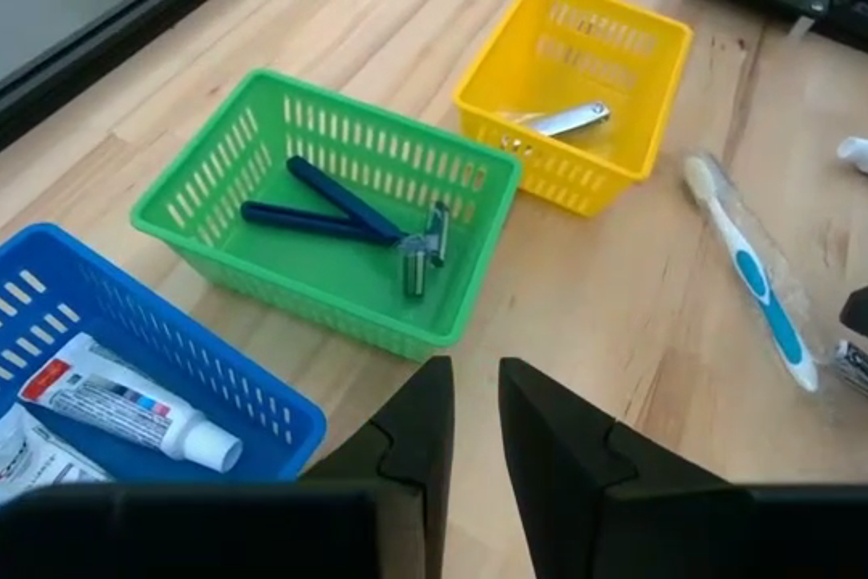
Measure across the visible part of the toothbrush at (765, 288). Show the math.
Physical size ≈ 16.2 cm
Edges: (694, 156), (817, 383)
Size in pixels = √((817 - 694)² + (383 - 156)²) = 258 px
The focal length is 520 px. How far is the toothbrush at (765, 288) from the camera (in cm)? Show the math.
Distance from the camera = focal length · physical size / size in pixels = 520 · 16.2 / 258 = 32.7 cm
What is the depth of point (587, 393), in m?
0.27
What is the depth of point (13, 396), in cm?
22.9
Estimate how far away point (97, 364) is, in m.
0.23
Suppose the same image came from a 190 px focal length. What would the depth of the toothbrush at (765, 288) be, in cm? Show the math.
Distance from the camera = focal length · physical size / size in pixels = 190 · 16.2 / 258 = 11.9 cm
